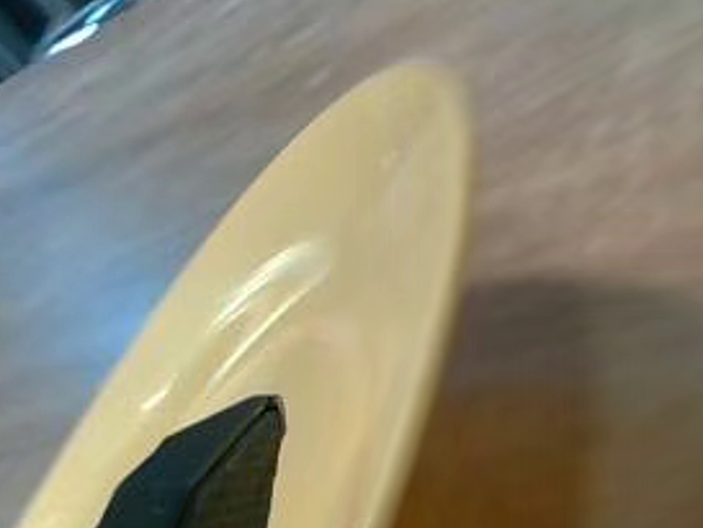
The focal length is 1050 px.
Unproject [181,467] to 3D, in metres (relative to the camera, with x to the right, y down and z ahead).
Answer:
(-0.014, 0.017, 0.089)

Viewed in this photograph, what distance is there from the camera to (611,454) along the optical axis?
0.515ft

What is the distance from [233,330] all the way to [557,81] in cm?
10.1

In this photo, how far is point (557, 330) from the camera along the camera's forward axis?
191 millimetres

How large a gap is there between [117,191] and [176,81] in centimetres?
8.7

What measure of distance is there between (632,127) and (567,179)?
1.8cm

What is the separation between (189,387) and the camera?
0.797ft

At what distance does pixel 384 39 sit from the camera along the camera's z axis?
36.2cm

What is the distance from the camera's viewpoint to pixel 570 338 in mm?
186

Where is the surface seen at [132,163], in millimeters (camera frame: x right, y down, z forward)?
(-87, -41, 434)

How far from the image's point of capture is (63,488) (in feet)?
0.790

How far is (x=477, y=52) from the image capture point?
30.4 cm

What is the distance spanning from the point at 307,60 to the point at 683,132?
21.0 centimetres

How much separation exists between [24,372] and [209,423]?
0.841 feet

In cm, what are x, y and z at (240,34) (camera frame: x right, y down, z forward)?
(-4.8, -10.3, 47.9)

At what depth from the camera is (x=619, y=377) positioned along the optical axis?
16.9cm

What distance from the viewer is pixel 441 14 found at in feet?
1.137
